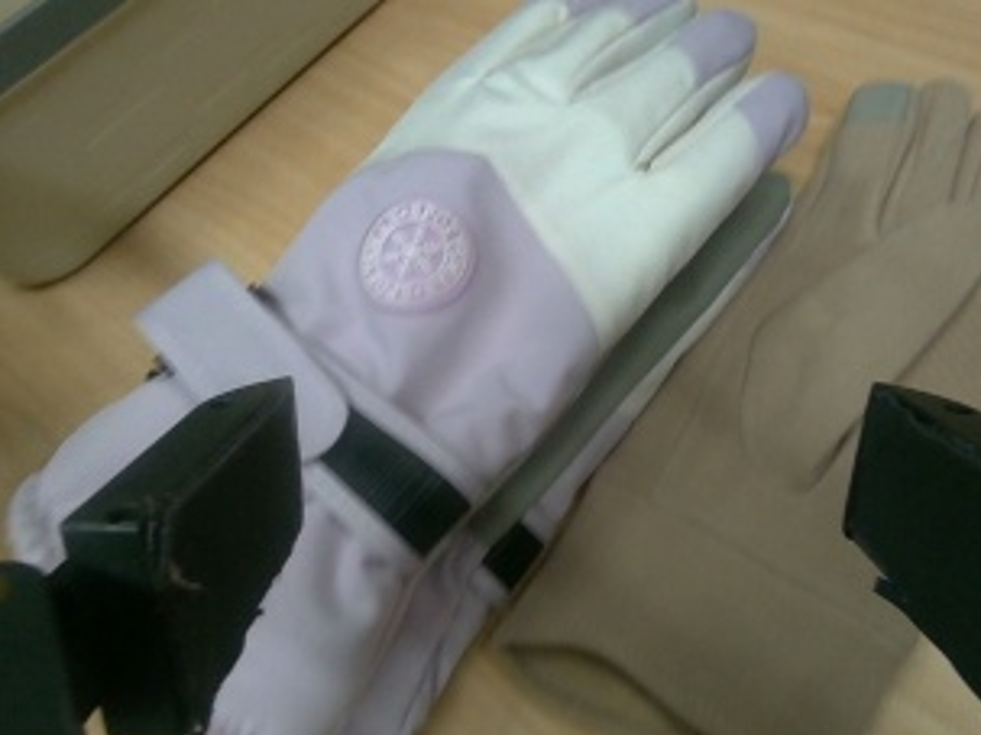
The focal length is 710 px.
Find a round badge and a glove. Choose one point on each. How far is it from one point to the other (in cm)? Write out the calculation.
Round badge: at (416, 260), depth ≈ 16.7 cm
Glove: at (697, 623), depth ≈ 17.4 cm
Gap across the image ≈ 11.2 cm
Depth gap = 17.4 - 16.7 = 0.7 cm
Straight-line distance = sqrt(gap across the image^2 + depth gap^2) = sqrt(11.2^2 + 0.7^2) = 11.2 cm
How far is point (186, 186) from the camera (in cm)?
31.0
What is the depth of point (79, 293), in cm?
28.7
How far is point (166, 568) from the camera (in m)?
0.064
